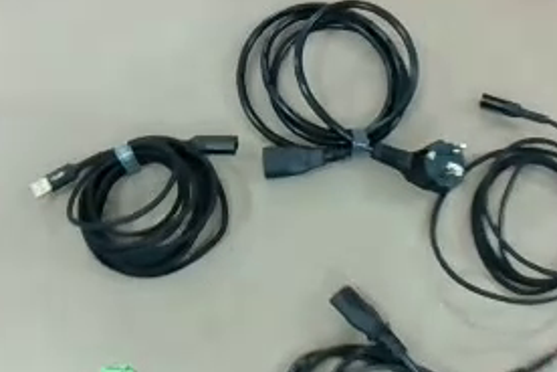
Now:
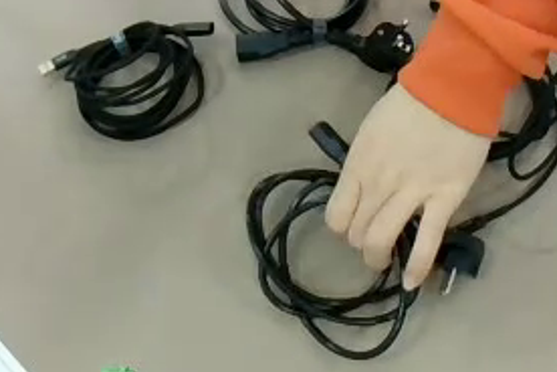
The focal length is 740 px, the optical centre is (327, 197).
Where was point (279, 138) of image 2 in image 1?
[316, 280]
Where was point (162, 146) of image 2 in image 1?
[186, 286]
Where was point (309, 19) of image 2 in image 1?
[347, 129]
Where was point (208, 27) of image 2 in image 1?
[231, 144]
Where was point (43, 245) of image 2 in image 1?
out of view
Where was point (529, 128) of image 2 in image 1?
out of view
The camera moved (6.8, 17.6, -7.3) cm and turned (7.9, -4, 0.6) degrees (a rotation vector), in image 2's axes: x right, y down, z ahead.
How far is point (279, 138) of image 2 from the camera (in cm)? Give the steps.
Same point in image 1: (316, 280)
Lens distortion: small
Corrected for the turn = (316, 280) rotated by (-7.9, 4, -0.6) degrees = (370, 386)
Disparity in y = 386 - 138 = 248 px
Pixels from centre = 386 - 197 = 189 px
Depth = (focal length * move down - pixels from centre * move ahead) / disparity = (740 * 17.6 - 189 * (-7.3)) / 248 = (13024 - (-1379.7)) / 248 = 14403.7 / 248 = 58.1 cm
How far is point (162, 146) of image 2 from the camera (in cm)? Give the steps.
Same point in image 1: (186, 286)
Lens distortion: small
Corrected for the turn = (186, 286) rotated by (-7.9, 4, -0.6) degrees = (237, 392)
Disparity in y = 392 - 146 = 246 px
Pixels from centre = 392 - 197 = 195 px
Depth = (focal length * move down - pixels from centre * move ahead) / disparity = (740 * 17.6 - 195 * (-7.3)) / 246 = (13024 - (-1423.5)) / 246 = 14447.5 / 246 = 58.7 cm
